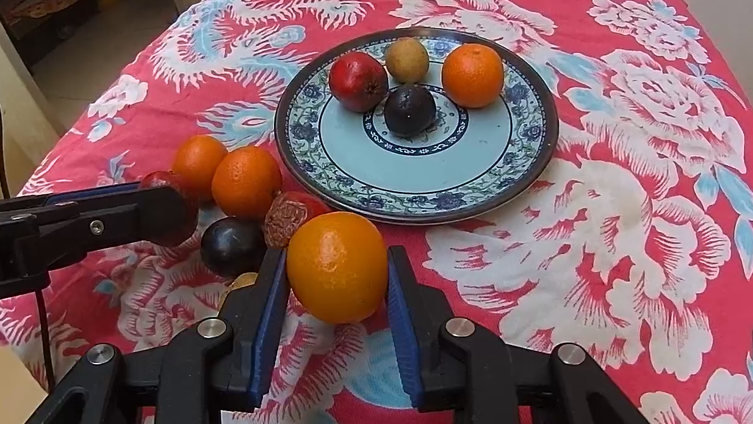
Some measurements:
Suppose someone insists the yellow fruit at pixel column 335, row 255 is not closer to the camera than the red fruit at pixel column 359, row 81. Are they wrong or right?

wrong

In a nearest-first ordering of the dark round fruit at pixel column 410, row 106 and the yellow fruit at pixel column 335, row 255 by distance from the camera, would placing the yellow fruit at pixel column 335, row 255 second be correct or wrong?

wrong

